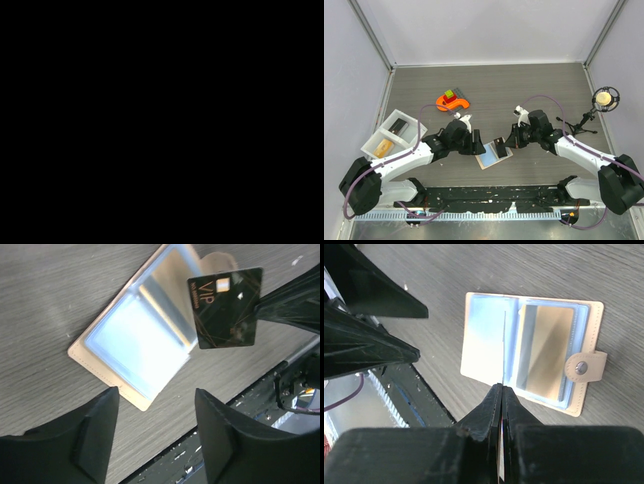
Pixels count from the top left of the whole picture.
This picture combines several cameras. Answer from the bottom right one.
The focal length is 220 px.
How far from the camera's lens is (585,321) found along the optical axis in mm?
176

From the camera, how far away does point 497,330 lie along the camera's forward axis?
237 millimetres

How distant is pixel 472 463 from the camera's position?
47 millimetres

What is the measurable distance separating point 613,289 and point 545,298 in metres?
0.059

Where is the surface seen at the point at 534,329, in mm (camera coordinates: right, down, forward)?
(50, -34, 207)

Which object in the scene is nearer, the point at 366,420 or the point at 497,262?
the point at 497,262

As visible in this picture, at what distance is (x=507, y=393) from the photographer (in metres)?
0.123

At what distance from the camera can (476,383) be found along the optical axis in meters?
0.281

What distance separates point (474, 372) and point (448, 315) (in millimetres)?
92

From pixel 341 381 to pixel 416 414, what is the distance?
369 millimetres

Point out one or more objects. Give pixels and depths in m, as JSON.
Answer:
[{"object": "gold card", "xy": [545, 349], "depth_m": 0.202}, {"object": "open card holder", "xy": [485, 339], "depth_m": 0.250}]

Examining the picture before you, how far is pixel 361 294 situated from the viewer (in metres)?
0.213

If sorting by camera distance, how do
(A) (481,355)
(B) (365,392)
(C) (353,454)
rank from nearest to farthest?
(C) (353,454), (A) (481,355), (B) (365,392)

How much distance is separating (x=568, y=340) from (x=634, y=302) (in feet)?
0.188

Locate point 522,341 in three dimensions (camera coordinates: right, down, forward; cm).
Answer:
(4.0, -2.3, 21.7)

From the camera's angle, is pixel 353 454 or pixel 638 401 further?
pixel 638 401

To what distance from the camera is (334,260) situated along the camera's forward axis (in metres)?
0.190

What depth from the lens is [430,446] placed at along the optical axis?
0.107ft
